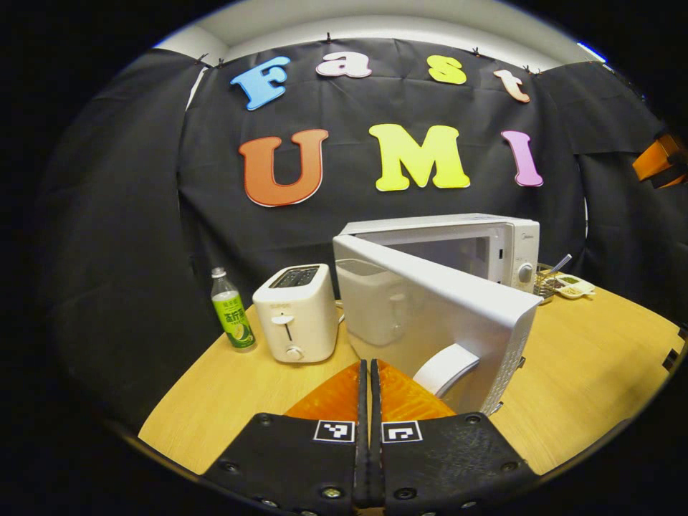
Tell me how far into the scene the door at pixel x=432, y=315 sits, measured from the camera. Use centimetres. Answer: 14.2 cm.
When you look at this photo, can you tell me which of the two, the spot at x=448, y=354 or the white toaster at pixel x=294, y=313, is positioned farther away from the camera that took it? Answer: The white toaster at pixel x=294, y=313.
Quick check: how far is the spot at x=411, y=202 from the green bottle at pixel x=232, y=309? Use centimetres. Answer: 60.2 cm.
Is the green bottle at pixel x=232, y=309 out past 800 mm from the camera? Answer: No.
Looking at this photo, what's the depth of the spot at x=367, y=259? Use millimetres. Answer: 236 mm.
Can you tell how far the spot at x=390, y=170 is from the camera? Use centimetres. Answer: 66.7 cm.
